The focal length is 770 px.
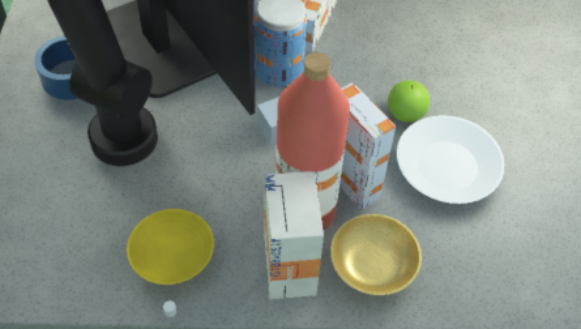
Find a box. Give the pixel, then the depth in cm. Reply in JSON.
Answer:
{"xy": [364, 149], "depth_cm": 101.5}

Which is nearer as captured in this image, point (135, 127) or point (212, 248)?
point (212, 248)

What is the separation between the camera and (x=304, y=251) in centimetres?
93.7

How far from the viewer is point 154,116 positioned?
1208 mm

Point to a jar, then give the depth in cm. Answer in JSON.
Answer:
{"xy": [280, 38], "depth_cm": 115.3}

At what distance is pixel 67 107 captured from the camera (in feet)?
3.983

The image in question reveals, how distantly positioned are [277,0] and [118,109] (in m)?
0.302

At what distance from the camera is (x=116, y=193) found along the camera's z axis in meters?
1.125

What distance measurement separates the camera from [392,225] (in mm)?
1080

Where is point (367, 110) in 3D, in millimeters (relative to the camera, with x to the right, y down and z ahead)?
(101, -71, 1005)

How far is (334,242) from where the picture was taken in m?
1.057

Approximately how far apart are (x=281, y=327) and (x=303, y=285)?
6.1 cm

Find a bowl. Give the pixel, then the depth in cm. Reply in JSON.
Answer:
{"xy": [170, 246], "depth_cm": 107.3}

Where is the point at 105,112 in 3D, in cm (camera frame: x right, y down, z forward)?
(-25.8, -7.2, 108.2)

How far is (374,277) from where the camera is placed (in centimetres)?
105.3

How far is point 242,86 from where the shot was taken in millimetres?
1065

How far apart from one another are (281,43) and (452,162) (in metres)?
0.317

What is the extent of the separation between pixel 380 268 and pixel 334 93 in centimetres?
28.9
